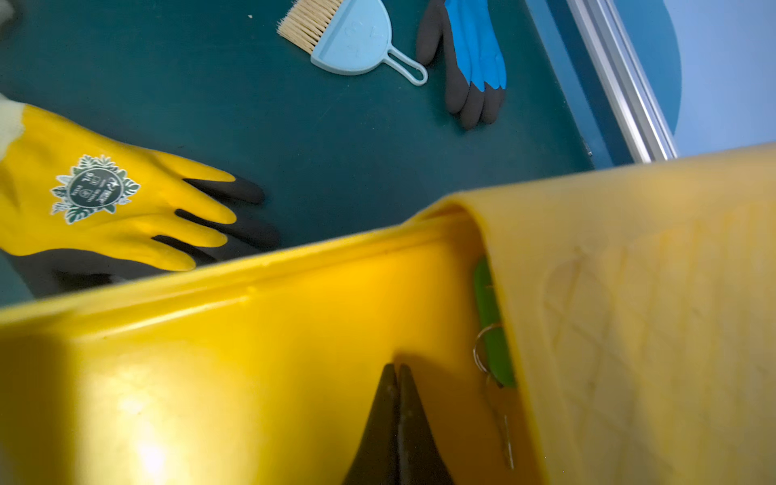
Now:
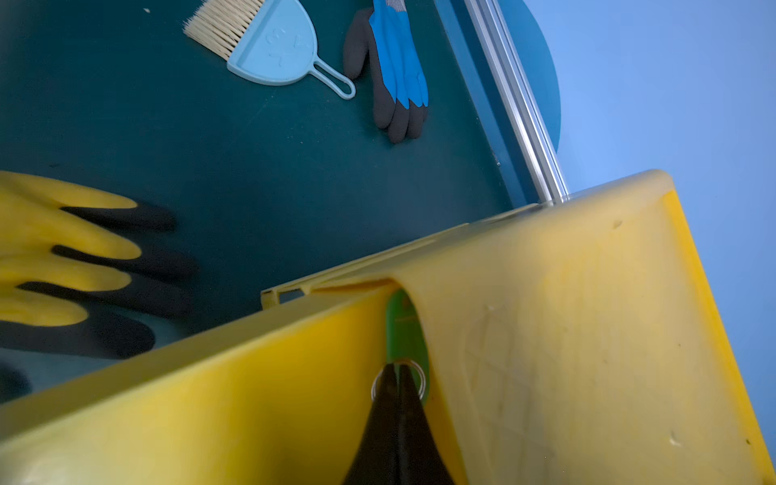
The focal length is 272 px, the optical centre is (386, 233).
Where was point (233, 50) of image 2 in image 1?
[316, 44]
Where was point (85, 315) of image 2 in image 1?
[194, 265]
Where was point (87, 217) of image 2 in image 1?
[200, 187]
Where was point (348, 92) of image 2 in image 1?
[420, 78]
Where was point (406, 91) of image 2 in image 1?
[482, 73]
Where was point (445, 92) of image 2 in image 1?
[527, 74]
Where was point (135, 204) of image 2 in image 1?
[234, 178]
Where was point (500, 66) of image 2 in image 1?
[597, 38]
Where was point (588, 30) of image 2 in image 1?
out of view
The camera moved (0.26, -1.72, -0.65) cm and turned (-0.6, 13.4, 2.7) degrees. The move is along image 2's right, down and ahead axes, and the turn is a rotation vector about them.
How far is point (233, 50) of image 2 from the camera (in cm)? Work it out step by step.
In image 1: (316, 44)
Lens distortion: small, but non-square pixels can throw off triangulation
Depth: about 27.0 cm
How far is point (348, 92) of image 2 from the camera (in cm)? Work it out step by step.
In image 1: (420, 78)
Lens distortion: small, but non-square pixels can throw off triangulation
Depth: about 33.7 cm
